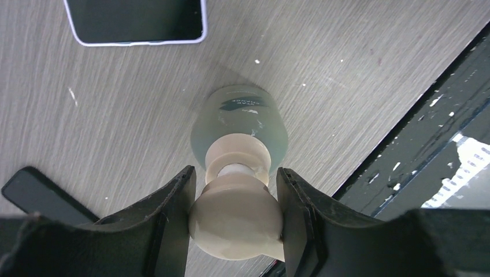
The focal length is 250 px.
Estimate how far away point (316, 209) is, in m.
0.08
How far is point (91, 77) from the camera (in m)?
0.31
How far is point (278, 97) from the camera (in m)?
0.31
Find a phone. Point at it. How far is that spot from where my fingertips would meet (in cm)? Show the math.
Where the fingertips would meet: pixel (239, 170), depth ~ 14.9 cm
Phone: pixel (109, 22), depth ~ 27.2 cm
Ahead = object depth - fingertip depth = 27.2 - 14.9 = 12.3 cm
Right of the fingertips ~ -14.6 cm
Down from the fingertips ~ -14.6 cm
Total distance = sqrt(ahead**2 + right**2 + down**2) = sqrt(12.3**2 + (-14.6)**2 + (-14.6)**2) = 24.0 cm
